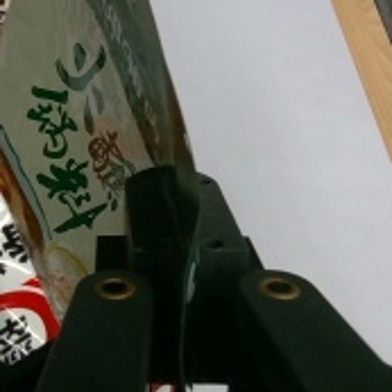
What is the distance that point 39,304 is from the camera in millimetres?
297

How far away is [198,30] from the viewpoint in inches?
15.95

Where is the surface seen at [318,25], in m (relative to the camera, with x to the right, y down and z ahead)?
(0.112, -0.158, 0.471)

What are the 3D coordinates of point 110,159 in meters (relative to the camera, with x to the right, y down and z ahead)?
(-0.021, -0.009, 0.115)

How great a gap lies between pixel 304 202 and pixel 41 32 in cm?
33.3

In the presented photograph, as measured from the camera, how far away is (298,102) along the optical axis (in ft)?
1.438

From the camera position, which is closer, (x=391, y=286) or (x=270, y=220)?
(x=270, y=220)

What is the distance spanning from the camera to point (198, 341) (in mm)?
79

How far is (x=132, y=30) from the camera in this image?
0.090 metres

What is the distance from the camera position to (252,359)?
6.9 centimetres

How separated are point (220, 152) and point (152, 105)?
0.299 metres

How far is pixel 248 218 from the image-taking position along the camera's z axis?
38.9 cm

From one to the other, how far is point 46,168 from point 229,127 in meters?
0.272

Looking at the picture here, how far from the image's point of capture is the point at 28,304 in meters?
0.293

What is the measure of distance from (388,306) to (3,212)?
0.321 meters

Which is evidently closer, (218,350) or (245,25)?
(218,350)

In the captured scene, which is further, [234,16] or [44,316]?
[234,16]
